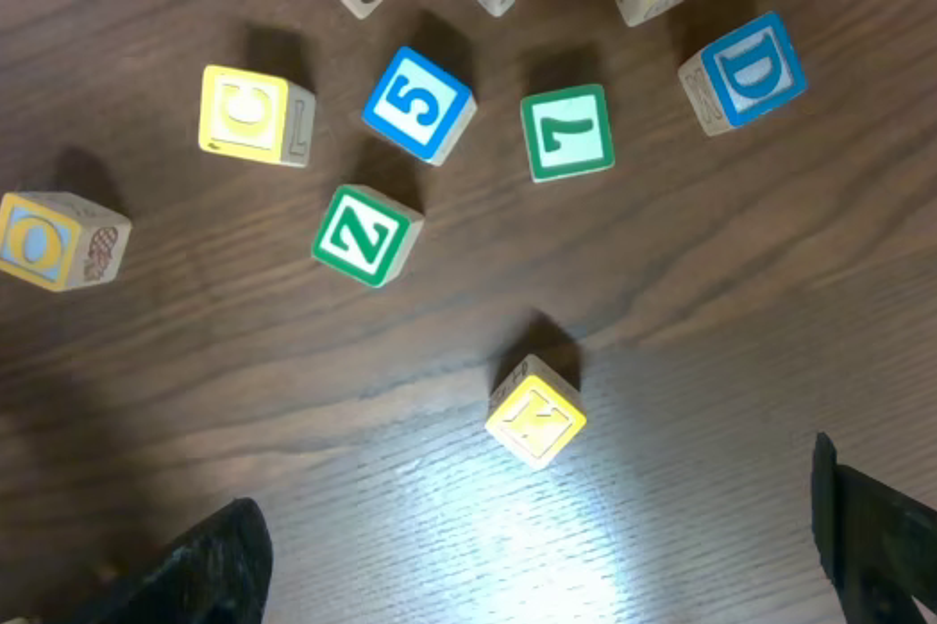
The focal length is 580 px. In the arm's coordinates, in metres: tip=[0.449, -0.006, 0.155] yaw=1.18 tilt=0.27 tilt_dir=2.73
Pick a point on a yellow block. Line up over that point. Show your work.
Yellow block: pixel (34, 231)
Going straight down, the gripper lands at: (523, 340)
Gap right in the image ~ -0.185 m
Gap up in the image ~ 0.047 m
Image right, in the arm's axes = (cos(yaw), sin(yaw)) = (cos(1.18), sin(1.18)) = (0.381, 0.925)
Image up, in the arm's axes = (-sin(yaw), cos(yaw)) = (-0.925, 0.381)
Move = gap right * image right + gap up * image up = -0.185 * (0.381, 0.925) + 0.047 * (-0.925, 0.381) = (-0.114, -0.153) m
Goal = tip + move = (0.449, -0.006) + (-0.114, -0.153) = (0.335, -0.159) m
Distance to move = sqrt((-0.114)**2 + (-0.153)**2) = 0.191 m
Lined up already (within 0.02 m)? 0.191 >= 0.02, so no
